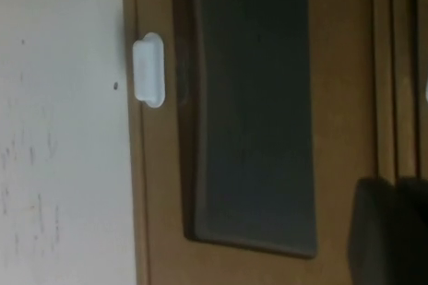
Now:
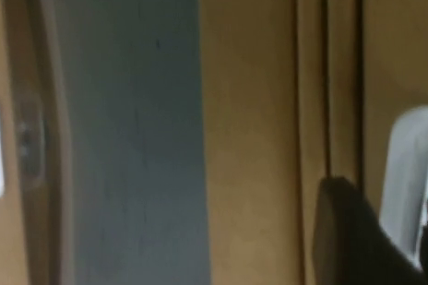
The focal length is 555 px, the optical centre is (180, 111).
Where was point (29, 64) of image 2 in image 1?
[184, 15]
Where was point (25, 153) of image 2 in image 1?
[180, 76]
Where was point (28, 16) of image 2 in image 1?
out of view
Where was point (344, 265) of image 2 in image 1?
on the gripper
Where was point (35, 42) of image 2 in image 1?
[189, 0]
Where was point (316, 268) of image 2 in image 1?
on the gripper
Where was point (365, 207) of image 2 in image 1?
on the gripper
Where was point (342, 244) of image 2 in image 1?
on the gripper
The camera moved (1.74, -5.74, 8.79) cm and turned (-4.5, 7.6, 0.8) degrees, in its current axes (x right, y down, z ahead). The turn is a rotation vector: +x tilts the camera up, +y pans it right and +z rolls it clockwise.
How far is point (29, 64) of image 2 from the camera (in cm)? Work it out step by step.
Same point in image 1: (184, 15)
Lens distortion: small
With the camera's turn undone = (184, 15) rotated by (4.5, -7.6, -0.8) degrees = (108, -31)
Shift in y = -31 - 64 = -95 px
Pixels from centre = -31 - 111 = -142 px
Depth = (focal length * move down - pixels from centre * move ahead) / shift = (555 * (-5.74) - (-142) * 8.79) / (-95) = (-3185.7 - (-1248.18)) / (-95) = -1937.52 / (-95) = 20.4 cm
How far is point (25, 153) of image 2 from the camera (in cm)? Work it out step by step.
Same point in image 1: (180, 76)
Lens distortion: small
With the camera's turn undone = (180, 76) rotated by (4.5, -7.6, -0.8) degrees = (105, 32)
Shift in y = 32 - 153 = -121 px
Pixels from centre = 32 - 111 = -79 px
Depth = (focal length * move down - pixels from centre * move ahead) / shift = (555 * (-5.74) - (-79) * 8.79) / (-121) = (-3185.7 - (-694.41)) / (-121) = -2491.29 / (-121) = 20.6 cm
